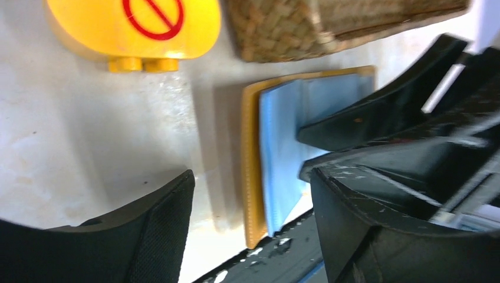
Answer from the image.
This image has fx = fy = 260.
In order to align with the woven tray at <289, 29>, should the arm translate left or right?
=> Right
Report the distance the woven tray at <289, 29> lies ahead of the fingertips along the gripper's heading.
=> 3.9 cm
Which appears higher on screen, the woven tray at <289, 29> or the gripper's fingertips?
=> The woven tray at <289, 29>
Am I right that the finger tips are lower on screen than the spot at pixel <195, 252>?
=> No
